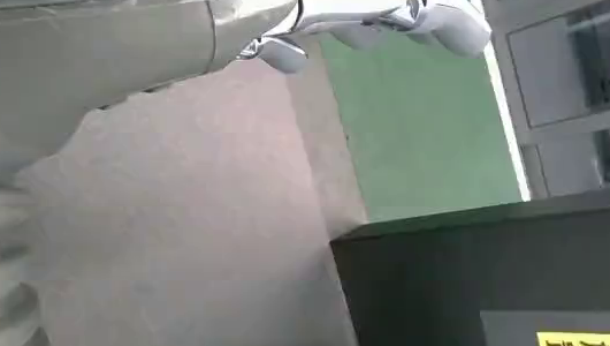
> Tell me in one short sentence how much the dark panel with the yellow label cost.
The photo doesn't show what the dark panel cost, so I can't tell.
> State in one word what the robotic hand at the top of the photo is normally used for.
Grasping
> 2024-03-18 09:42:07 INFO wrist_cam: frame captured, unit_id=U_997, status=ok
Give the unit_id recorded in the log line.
U_997
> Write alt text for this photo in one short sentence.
A pale robotic arm and hand reach above a grey and green floor beside a dark surface with a yellow label.
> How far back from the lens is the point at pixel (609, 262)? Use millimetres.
198 mm
